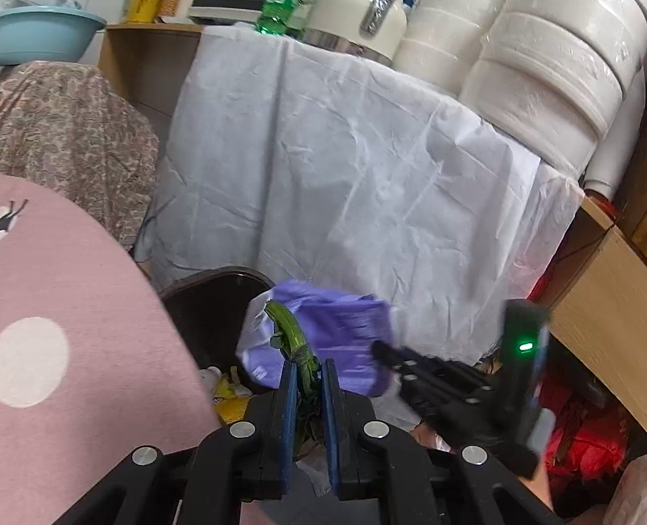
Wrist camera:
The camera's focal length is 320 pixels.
What depth would a depth sensor at the camera report for the spot at pixel x=432, y=58? About 44.4 cm.
What's the 3D distance the spot at pixel x=276, y=191 to the spot at pixel x=353, y=68? About 23.5 cm.
What's the depth of the spot at pixel x=353, y=68 in this frame? About 41.2 cm.
the spot at pixel x=312, y=159 further from lens than the spot at pixel x=260, y=524
(Y/N) Y.
Is the spot at pixel x=278, y=37 further away from the camera than the spot at pixel x=104, y=102? (Y/N) N.
how far between the spot at pixel x=432, y=58 and the spot at pixel x=104, y=102 About 71.6 cm.
At what distance from the camera does the spot at pixel x=276, y=191 appear? About 50.5 cm.
